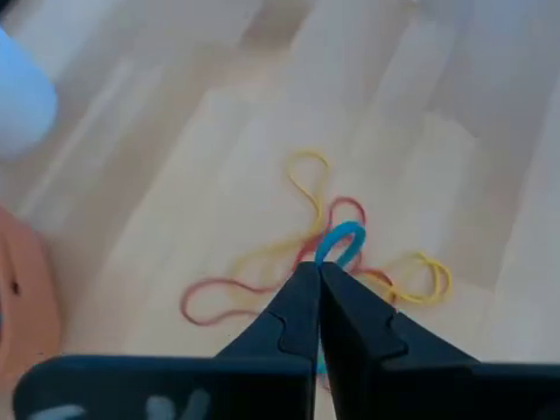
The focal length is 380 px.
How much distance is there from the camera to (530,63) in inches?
13.83

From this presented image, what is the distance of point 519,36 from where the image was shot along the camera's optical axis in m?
0.361

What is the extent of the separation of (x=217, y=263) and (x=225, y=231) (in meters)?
0.026

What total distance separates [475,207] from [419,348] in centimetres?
28.2

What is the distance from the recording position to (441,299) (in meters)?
0.284

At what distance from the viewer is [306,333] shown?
65 mm

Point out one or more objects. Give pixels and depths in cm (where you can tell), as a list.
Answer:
- blue rubber band [338, 243]
- orange bin [9, 291]: 21.8 cm

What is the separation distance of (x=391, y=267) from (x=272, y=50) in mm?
228

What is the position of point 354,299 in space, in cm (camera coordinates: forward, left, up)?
(8.1, -1.6, -1.9)

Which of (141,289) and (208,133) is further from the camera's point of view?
(208,133)

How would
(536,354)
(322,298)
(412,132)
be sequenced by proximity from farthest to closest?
(412,132)
(536,354)
(322,298)

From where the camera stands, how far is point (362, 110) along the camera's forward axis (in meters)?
0.338

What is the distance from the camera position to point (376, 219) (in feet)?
1.000

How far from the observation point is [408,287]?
0.941 ft

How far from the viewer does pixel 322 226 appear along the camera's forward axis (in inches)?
11.94

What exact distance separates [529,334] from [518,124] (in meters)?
0.176

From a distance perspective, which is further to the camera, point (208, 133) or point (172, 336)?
point (208, 133)

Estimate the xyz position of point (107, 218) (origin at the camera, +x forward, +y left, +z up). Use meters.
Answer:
(0.308, 0.143, -0.007)
